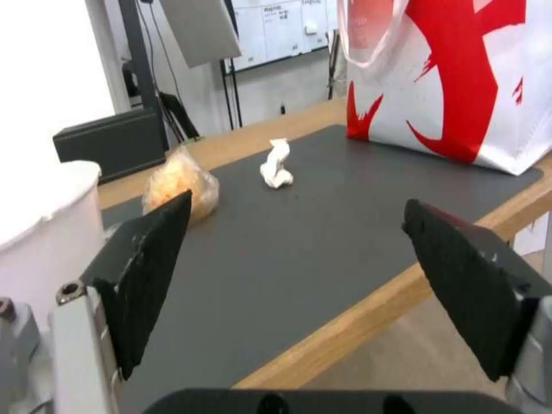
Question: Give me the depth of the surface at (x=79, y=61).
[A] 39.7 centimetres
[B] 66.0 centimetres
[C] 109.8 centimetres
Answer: B

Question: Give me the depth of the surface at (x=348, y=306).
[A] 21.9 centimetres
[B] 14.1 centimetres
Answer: A

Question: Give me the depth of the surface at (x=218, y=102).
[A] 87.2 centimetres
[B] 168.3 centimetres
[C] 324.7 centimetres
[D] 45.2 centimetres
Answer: C

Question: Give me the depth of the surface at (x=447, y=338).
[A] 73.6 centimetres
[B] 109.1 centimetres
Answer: B

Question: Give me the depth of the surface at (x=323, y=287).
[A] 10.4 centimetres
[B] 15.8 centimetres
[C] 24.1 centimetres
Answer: C

